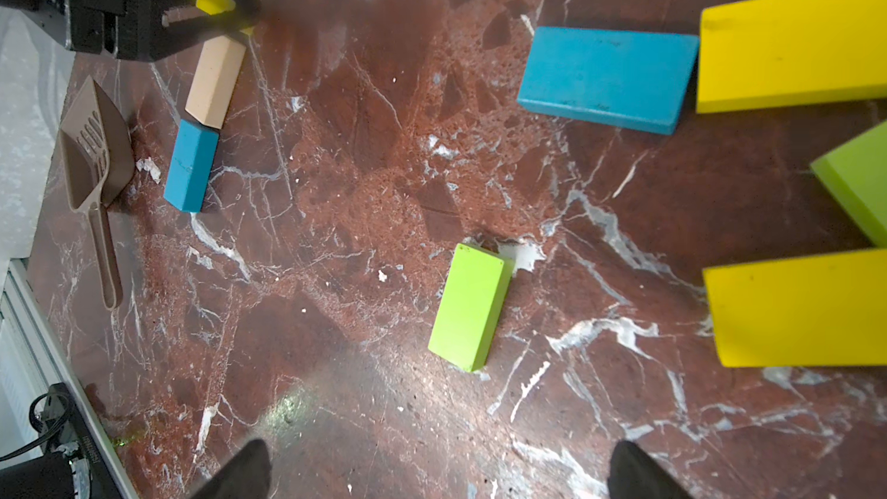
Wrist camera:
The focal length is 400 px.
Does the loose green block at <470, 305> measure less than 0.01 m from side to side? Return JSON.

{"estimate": false}

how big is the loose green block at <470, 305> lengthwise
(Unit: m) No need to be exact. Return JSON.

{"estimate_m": 0.05}

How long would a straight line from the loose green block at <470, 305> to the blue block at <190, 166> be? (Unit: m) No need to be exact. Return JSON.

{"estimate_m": 0.24}

